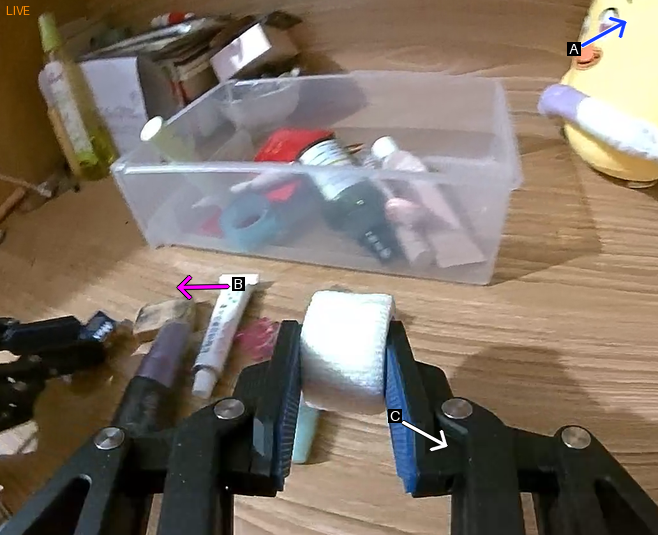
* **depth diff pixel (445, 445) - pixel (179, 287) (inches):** -7.4
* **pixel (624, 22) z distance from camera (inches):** 7.2
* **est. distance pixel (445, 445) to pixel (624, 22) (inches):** 11.9
